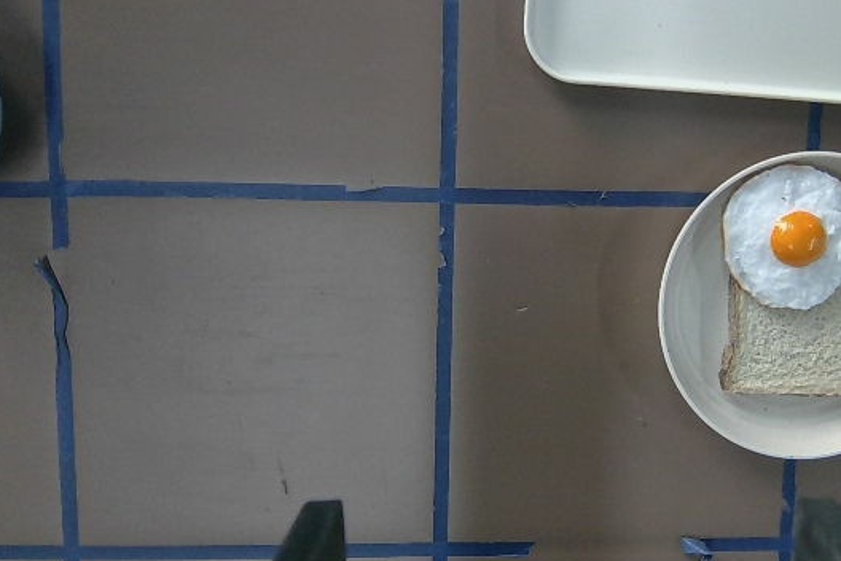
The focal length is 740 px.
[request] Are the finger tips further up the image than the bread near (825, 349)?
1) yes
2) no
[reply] 2
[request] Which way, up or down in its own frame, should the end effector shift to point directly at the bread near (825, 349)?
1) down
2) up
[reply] 1
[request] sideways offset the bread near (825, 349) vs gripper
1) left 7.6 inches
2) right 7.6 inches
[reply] 2
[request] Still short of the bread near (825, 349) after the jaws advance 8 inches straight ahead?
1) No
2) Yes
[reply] 2
